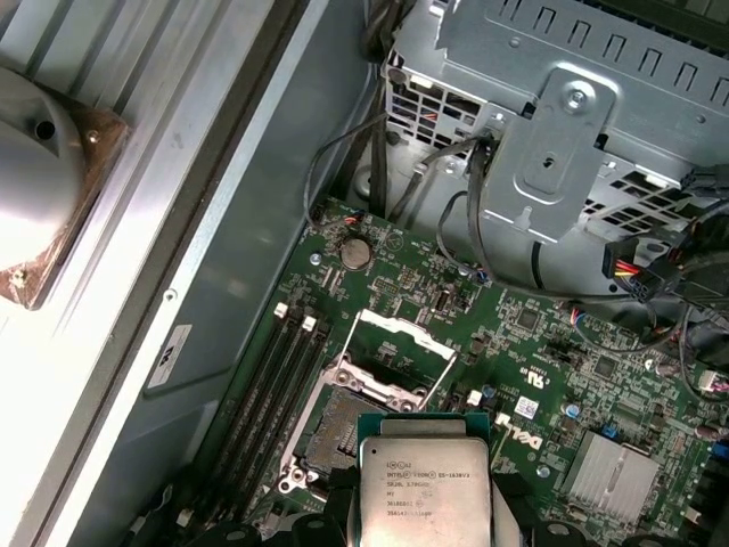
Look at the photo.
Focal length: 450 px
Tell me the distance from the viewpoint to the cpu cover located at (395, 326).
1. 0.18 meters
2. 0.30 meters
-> 2
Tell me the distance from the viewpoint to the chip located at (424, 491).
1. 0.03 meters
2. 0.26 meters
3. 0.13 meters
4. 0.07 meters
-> 3
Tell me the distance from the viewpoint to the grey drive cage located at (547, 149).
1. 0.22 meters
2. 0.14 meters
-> 1
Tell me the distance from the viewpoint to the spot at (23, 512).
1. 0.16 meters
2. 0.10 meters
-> 1
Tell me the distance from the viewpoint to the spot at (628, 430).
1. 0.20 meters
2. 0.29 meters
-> 2
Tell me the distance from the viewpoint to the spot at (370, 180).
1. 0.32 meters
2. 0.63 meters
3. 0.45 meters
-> 1
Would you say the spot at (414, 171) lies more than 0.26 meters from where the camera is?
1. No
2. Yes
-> 2
